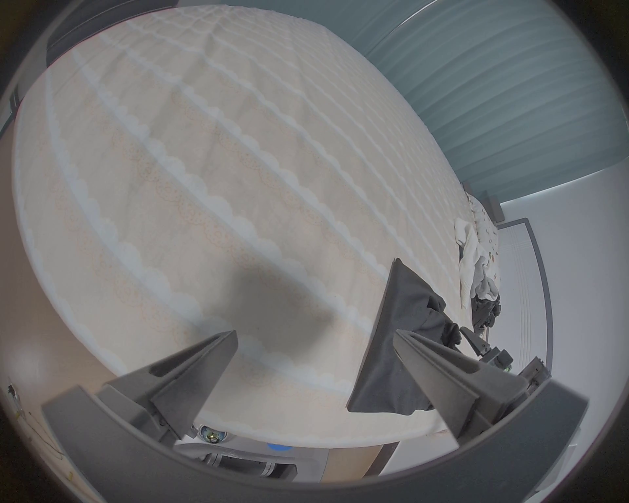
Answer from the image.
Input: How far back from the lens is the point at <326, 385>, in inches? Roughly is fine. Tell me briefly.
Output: 6 in from the camera.
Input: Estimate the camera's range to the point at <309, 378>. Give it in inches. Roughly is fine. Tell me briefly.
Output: Approximately 5 in.
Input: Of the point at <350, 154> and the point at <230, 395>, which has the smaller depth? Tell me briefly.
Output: Going with the point at <230, 395>.
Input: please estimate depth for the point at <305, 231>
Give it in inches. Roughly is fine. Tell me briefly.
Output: Roughly 7 in.
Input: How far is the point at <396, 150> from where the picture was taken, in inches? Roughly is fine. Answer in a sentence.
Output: The camera is 14 in from the point at <396, 150>.
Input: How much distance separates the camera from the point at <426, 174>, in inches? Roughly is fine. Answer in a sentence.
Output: It's 18 in away.
